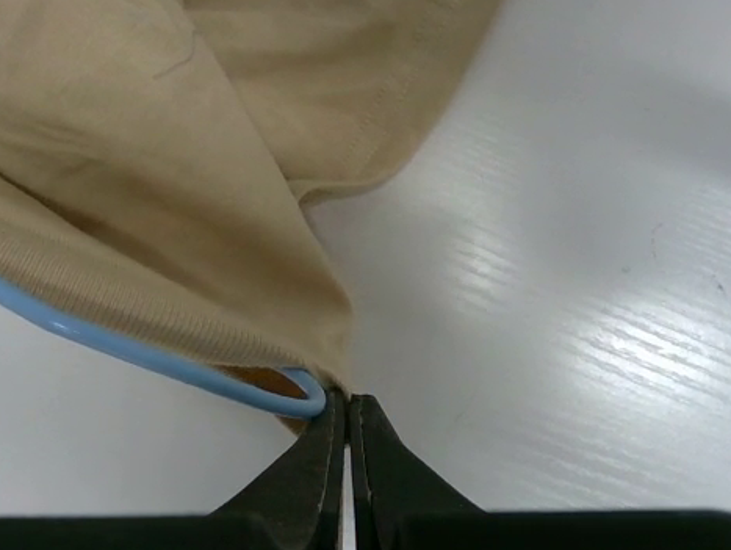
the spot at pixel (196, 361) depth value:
15 cm.
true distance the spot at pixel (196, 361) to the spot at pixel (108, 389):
9 cm.
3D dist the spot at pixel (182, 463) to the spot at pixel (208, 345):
9 cm.
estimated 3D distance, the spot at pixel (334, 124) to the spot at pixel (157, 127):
6 cm.
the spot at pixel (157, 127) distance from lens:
18 cm.
